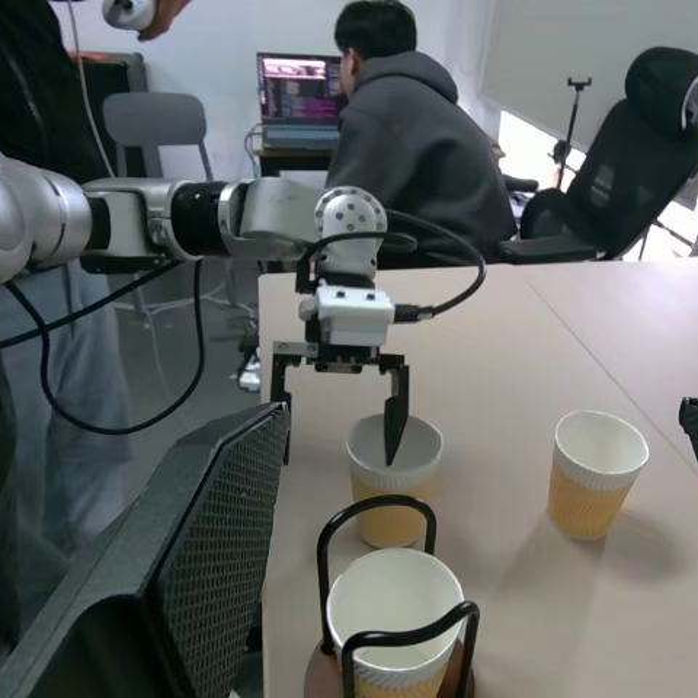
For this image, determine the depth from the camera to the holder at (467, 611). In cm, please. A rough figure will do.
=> Close to 27 cm.
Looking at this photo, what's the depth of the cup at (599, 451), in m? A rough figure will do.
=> Roughly 0.47 m.
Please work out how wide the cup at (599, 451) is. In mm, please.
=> I'd say 60 mm.
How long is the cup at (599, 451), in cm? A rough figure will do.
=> Probably 10 cm.
